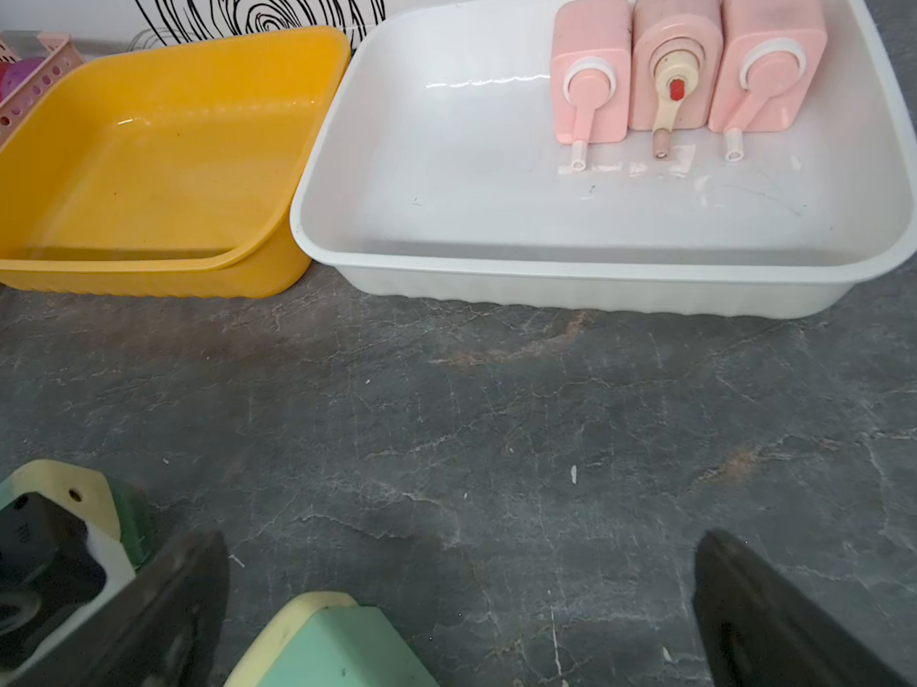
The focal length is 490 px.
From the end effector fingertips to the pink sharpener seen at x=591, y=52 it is 31.0 centimeters.
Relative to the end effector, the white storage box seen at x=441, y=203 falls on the left.
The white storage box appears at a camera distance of 39.0 centimeters.
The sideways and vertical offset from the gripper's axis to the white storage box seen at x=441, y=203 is 1.7 centimeters to the left and 3.6 centimeters down.
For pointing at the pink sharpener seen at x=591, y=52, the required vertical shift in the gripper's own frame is up.
